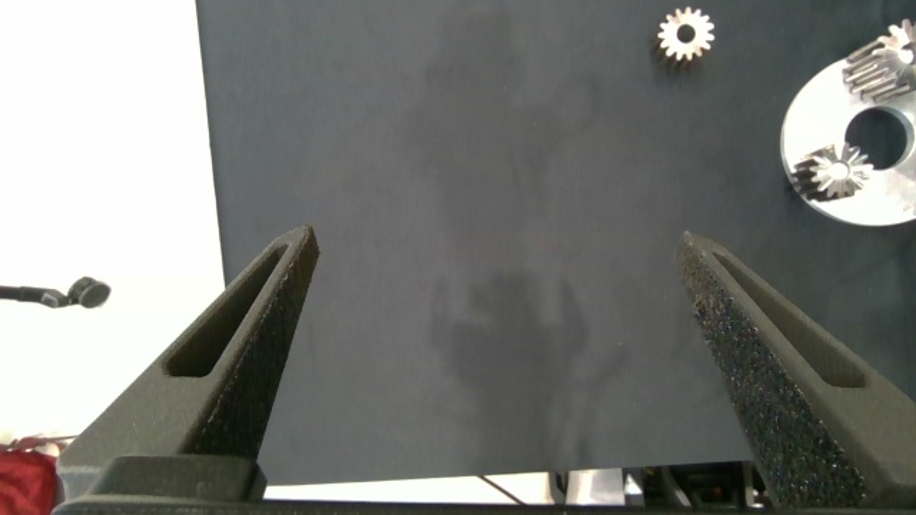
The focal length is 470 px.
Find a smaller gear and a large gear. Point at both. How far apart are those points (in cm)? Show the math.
Smaller gear: at (684, 36), depth ≈ 37.7 cm
Large gear: at (879, 73), depth ≈ 35.1 cm
Difference in the image plane ≈ 14.1 cm
Depth difference = 37.7 - 35.1 = 2.6 cm
Straight-line distance = √(difference in the image plane² + depth difference²) = √(14.1² + 2.6²) = 14.3 cm
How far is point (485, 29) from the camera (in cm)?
41.3
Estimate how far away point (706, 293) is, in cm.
11.1
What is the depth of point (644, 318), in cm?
39.9
